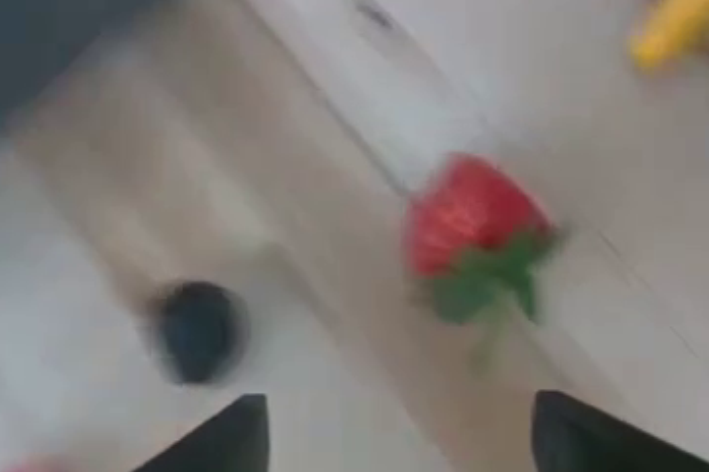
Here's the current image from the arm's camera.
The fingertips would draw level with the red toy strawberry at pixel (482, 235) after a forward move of 52 millimetres.
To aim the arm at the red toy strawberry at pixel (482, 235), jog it 23 millimetres to the right and 19 millimetres up.
